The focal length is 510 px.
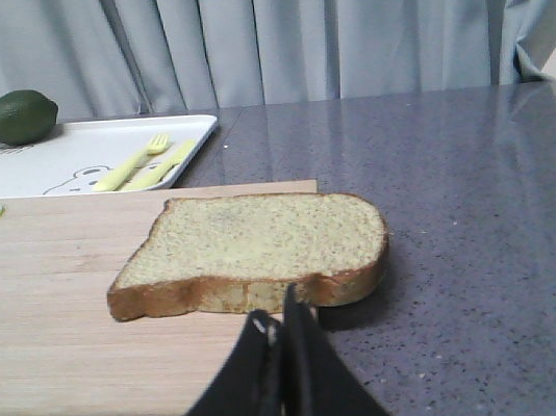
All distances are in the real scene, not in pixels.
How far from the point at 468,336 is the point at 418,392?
4.7 cm

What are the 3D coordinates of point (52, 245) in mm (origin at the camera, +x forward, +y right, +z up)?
(344, -151, -26)

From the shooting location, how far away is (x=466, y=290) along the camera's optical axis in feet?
0.93

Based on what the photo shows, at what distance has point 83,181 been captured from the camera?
0.50 metres

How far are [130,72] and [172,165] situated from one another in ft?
0.99

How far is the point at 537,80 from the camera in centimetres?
72.0

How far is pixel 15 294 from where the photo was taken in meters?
0.29

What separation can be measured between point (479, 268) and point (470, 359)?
81 mm

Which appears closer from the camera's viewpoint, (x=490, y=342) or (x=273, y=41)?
(x=490, y=342)

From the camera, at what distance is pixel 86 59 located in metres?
0.76

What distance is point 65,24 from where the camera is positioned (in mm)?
746

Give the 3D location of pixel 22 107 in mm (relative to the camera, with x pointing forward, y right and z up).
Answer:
(628, -313, 123)

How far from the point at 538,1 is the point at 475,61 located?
102 millimetres

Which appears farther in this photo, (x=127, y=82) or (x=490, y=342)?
(x=127, y=82)

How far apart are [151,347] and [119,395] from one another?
3.0 centimetres

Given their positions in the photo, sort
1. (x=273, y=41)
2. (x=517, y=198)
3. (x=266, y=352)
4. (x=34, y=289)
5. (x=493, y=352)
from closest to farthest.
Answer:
1. (x=266, y=352)
2. (x=493, y=352)
3. (x=34, y=289)
4. (x=517, y=198)
5. (x=273, y=41)

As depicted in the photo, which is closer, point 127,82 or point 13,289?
point 13,289

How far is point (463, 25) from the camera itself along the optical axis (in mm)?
686

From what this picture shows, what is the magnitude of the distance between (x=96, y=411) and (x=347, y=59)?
0.62 metres

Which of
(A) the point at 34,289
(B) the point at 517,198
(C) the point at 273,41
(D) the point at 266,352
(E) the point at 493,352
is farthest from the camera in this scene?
(C) the point at 273,41

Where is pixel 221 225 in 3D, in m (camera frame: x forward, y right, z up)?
(0.313, -0.035, -0.011)

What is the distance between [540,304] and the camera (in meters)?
0.27

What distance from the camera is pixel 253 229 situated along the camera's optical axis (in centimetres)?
30.3
